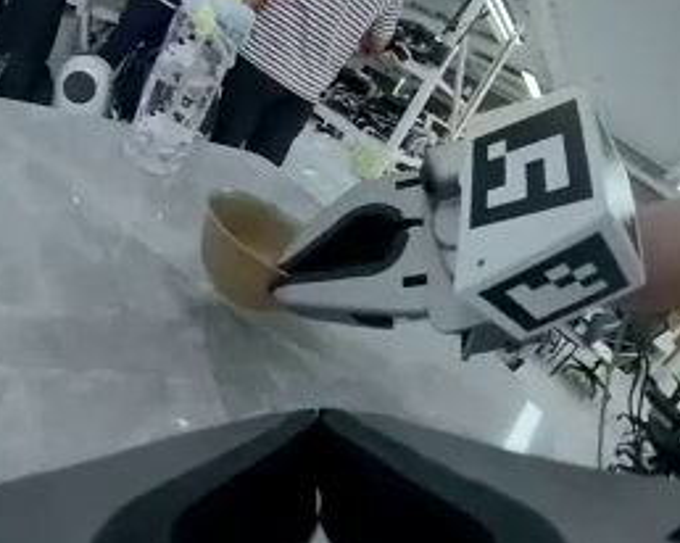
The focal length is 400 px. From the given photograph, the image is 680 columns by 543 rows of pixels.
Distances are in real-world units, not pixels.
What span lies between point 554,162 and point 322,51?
3.759 feet

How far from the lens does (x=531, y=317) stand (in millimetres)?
169

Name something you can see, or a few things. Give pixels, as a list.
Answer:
- bowl (243, 243)

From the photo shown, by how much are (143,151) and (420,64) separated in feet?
5.387

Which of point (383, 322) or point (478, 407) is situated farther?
point (478, 407)

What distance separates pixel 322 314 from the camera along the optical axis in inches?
8.93

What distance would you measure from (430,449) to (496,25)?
2.172 metres

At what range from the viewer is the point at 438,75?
1.600m

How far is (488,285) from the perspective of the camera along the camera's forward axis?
148mm

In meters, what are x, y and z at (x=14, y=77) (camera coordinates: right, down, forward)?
(-1.441, -0.819, 1.298)

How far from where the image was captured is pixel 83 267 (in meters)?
0.253

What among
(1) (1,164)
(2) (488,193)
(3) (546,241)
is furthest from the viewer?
(1) (1,164)

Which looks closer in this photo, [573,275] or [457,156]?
[573,275]

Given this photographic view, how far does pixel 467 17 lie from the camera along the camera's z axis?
148.2 cm

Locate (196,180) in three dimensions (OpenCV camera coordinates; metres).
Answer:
(-0.178, -0.111, 0.463)

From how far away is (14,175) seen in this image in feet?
0.903

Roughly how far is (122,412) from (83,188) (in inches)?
9.16

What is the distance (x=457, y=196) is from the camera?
0.607ft
